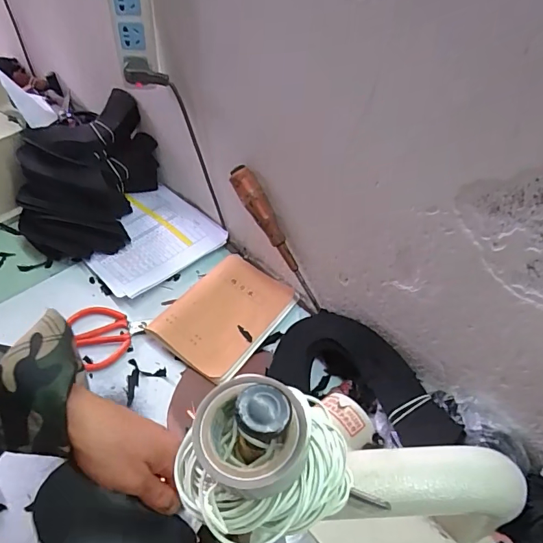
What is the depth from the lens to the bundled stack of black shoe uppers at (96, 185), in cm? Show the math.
Opposite edges: (115, 87), (115, 254)
True span across the view ≈ 29.0 cm
Span in the image = 254 - 87 = 167 px
Focal length ≈ 440 px
Distance = focal length × true span / span in the image = 440 × 29.0 / 167 = 76.4 cm
